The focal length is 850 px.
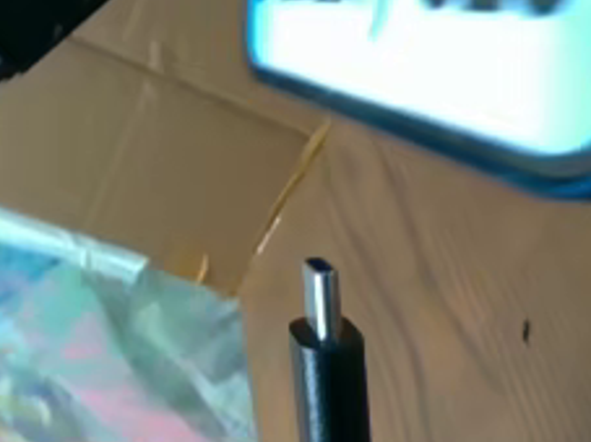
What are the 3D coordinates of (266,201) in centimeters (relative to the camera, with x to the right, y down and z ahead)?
(-3.0, -2.1, 91.3)

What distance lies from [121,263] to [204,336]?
5.87 inches

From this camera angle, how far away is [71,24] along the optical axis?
19.2 cm

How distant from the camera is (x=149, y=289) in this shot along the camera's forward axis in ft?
3.204

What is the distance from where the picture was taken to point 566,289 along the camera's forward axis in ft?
1.483

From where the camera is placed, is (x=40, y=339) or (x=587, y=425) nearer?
(x=587, y=425)

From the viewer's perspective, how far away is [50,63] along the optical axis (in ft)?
2.654

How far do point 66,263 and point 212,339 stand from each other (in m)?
0.198

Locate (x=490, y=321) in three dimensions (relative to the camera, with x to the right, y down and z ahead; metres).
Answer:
(0.118, 0.060, 0.505)

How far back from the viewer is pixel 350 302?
68.7 centimetres

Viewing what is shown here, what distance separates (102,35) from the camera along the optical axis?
79.7 cm

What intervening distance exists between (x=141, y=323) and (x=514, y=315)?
60.5 cm

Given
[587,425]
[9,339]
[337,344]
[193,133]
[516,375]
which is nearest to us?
[337,344]

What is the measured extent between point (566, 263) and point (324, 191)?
1.247 ft

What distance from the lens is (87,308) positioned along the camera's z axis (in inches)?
38.61

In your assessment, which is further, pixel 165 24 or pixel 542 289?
pixel 165 24

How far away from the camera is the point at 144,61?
2.679ft

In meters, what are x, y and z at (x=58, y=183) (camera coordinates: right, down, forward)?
(-0.242, -0.038, 0.877)

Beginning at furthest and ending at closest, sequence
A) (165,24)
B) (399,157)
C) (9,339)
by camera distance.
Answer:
1. (9,339)
2. (165,24)
3. (399,157)

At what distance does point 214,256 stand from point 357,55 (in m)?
0.881

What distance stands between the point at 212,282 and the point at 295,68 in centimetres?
88.9

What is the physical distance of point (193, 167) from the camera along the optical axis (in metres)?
0.883

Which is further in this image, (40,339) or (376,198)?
(40,339)
